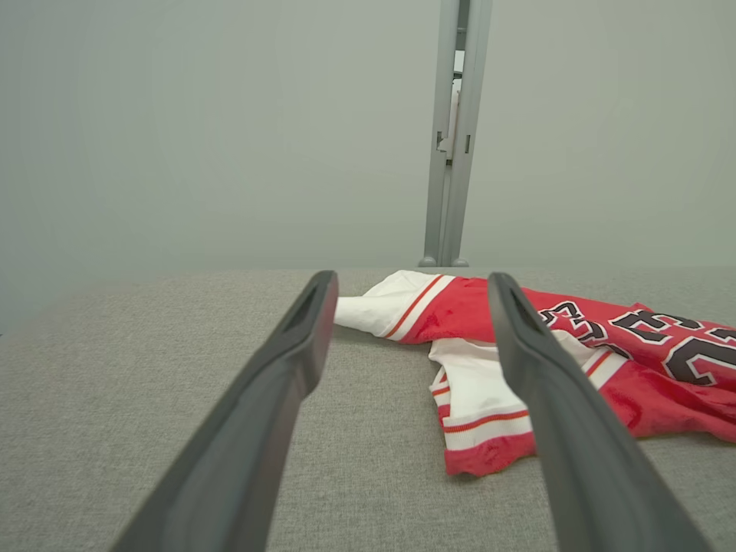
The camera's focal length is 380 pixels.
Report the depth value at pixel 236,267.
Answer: About 79.1 cm.
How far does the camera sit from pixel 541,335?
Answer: 8.2 cm, roughly.
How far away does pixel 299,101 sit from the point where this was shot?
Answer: 65.3 cm, roughly.
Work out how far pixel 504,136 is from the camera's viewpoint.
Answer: Somewhere near 67.5 cm.
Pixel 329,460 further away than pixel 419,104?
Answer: no
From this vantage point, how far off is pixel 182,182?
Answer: The camera is 71.1 cm from pixel 182,182.
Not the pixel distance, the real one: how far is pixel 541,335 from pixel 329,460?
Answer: I'd say 19.1 cm.
